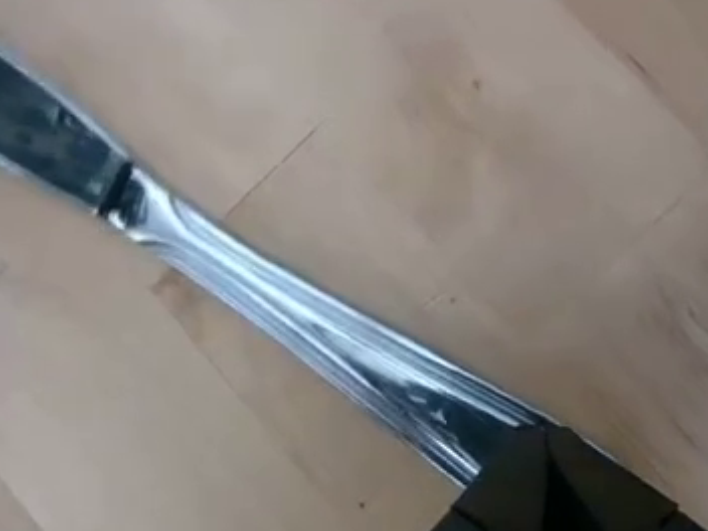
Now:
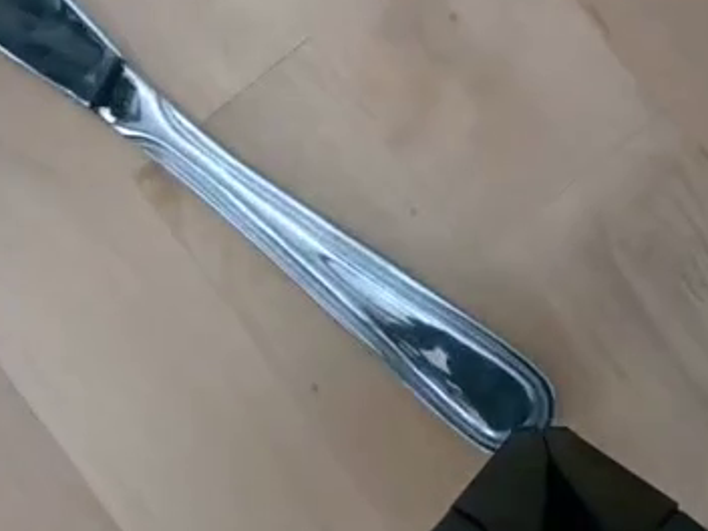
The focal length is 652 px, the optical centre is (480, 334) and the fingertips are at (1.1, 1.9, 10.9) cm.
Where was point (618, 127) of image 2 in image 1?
[672, 183]
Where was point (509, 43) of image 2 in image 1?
[542, 99]
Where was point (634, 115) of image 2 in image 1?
[689, 168]
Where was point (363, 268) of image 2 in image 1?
[383, 348]
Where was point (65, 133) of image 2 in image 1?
[77, 249]
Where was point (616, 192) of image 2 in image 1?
[676, 252]
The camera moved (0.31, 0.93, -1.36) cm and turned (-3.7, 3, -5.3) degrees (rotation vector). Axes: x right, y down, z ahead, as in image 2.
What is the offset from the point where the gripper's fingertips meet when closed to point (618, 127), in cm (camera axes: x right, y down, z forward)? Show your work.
Match in image 1: (672, 183)
Lens distortion: small
With the camera's turn undone = (672, 183) rotated by (3.7, -3, 5.3) degrees = (653, 158)
Disparity in x = 653 - 618 = 35 px
Pixels from centre = 653 - 480 = 173 px
Depth = (focal length * move right - pixels from centre * move ahead) / disparity = (652 * 0.31 - 173 * (-1.36)) / 35 = (202.12 - (-235.28)) / 35 = 437.4 / 35 = 12.5 cm
Right of the camera = (x - centre x) * depth / focal length = (618 - 480) * 12.5 / 652 = 2.6 cm
Down from the camera = (y - centre y) * depth / focal length = (127 - 334) * 12.5 / 652 = -4.0 cm
From the fingertips = (right, down, depth) - fingertips = (2.6, -4.0, 12.5) - (1.1, 1.9, 10.9) = (1.5, -5.9, 1.6) cm
Would closing now pinch that exact spot? no
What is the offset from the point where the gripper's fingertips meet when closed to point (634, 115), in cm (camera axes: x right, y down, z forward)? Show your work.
Match in image 1: (689, 168)
Lens distortion: small
With the camera's turn undone = (689, 168) rotated by (3.7, -3, 5.3) degrees = (672, 144)
Disparity in x = 672 - 634 = 38 px
Pixels from centre = 672 - 480 = 192 px
Depth = (focal length * move right - pixels from centre * move ahead) / disparity = (652 * 0.31 - 192 * (-1.36)) / 38 = (202.12 - (-261.12)) / 38 = 463.24 / 38 = 12.2 cm
Right of the camera = (x - centre x) * depth / focal length = (634 - 480) * 12.2 / 652 = 2.9 cm
Down from the camera = (y - centre y) * depth / focal length = (115 - 334) * 12.2 / 652 = -4.1 cm
From the fingertips = (right, down, depth) - fingertips = (2.9, -4.1, 12.2) - (1.1, 1.9, 10.9) = (1.8, -6.0, 1.3) cm
Would closing now pinch that exact spot? no
